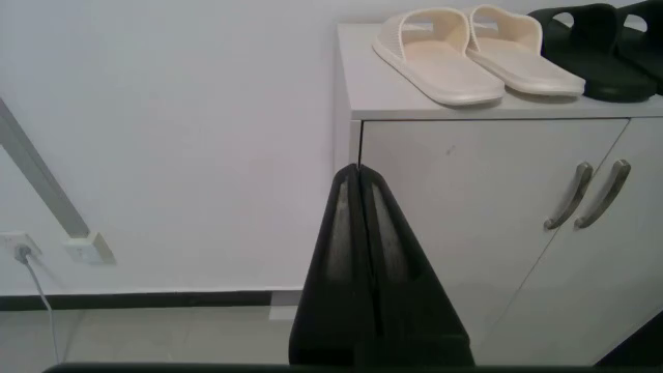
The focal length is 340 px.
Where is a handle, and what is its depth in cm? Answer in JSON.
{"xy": [623, 166], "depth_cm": 25.6}
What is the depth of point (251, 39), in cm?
39.4
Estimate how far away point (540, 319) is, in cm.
42.1
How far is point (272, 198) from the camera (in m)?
0.537
